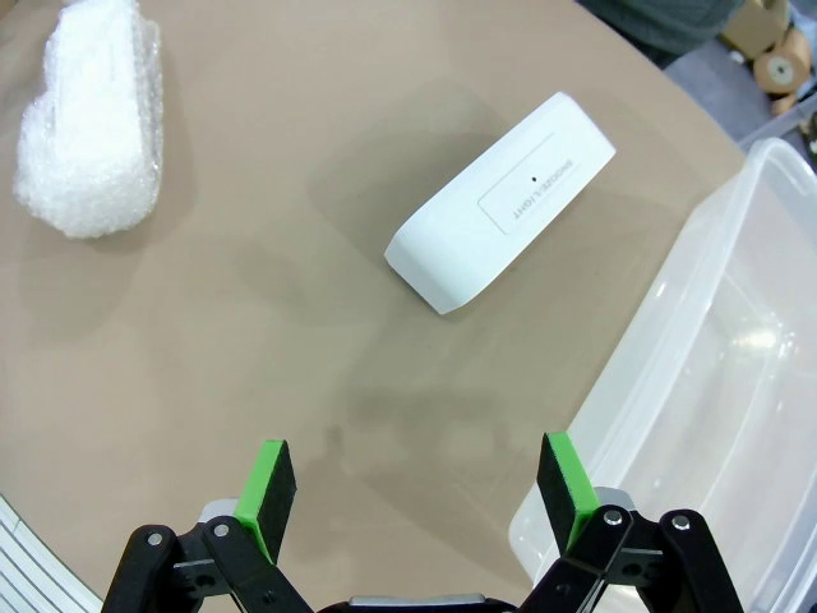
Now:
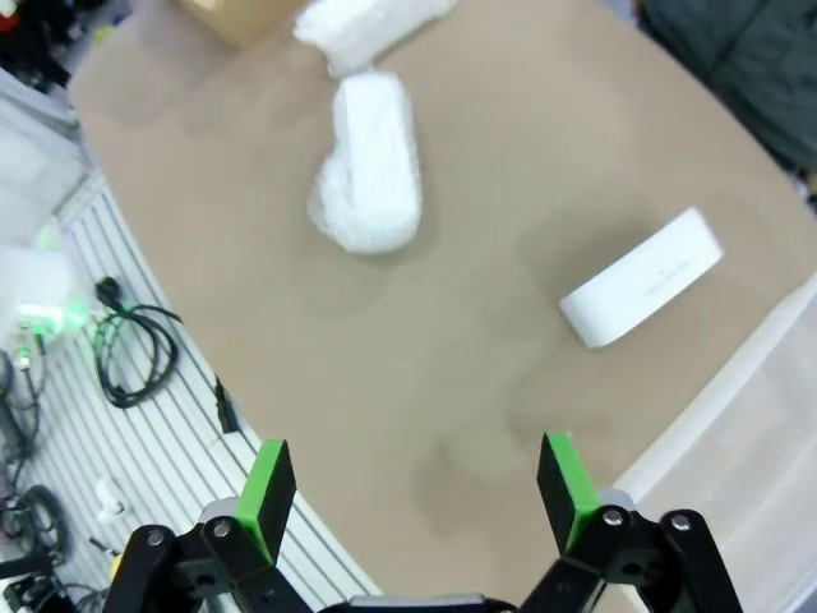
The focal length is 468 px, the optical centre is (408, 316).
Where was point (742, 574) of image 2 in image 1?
hidden
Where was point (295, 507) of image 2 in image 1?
hidden
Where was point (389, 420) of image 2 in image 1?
[175, 476]
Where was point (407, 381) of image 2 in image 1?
[186, 414]
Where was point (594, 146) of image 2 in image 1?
[408, 47]
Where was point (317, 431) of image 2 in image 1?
[90, 505]
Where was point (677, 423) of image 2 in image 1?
[591, 397]
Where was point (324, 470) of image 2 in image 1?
[116, 558]
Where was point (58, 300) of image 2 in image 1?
out of view
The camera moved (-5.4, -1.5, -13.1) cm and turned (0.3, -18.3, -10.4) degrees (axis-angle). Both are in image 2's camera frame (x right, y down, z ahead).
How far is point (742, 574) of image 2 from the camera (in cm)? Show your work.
In image 1: hidden, so can't triangulate
Depth ~ 32.4 cm
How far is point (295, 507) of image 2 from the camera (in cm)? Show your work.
In image 1: hidden, so can't triangulate
Depth ~ 53.9 cm
